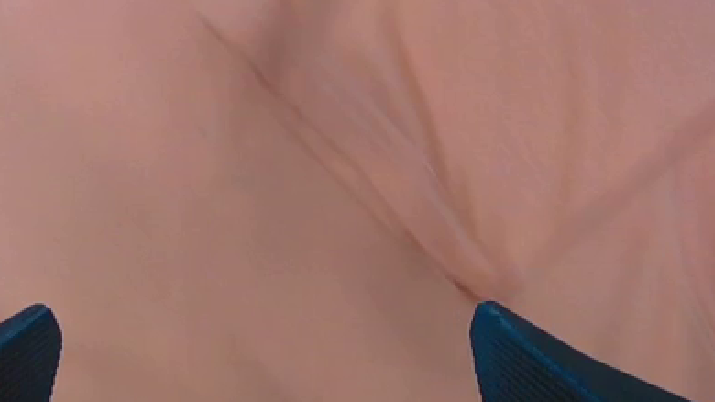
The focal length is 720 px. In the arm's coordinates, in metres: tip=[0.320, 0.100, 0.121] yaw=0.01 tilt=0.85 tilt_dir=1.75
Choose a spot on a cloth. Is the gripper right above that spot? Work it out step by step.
Cloth: pixel (257, 74)
Where the gripper would land: (327, 270)
Gap right in the picture ≈ -0.023 m
Gap up in the picture ≈ 0.068 m
Picture right, in the arm's axes = (cos(yaw), sin(yaw)) = (cos(0.01), sin(0.01)) = (1.000, 0.010)
Picture up, in the arm's axes = (-sin(yaw), cos(yaw)) = (-0.010, 1.000)
Move = gap right × picture right + gap up × picture up = -0.023 × (1.000, 0.010) + 0.068 × (-0.010, 1.000) = (-0.024, 0.068) m
Target = tip + move = (0.320, 0.100) + (-0.024, 0.068) = (0.296, 0.168) m
Distance to move = √((-0.024)² + 0.068²) = 0.072 m
Lined up (within 0.02 m)? 0.072 ≥ 0.02, so no
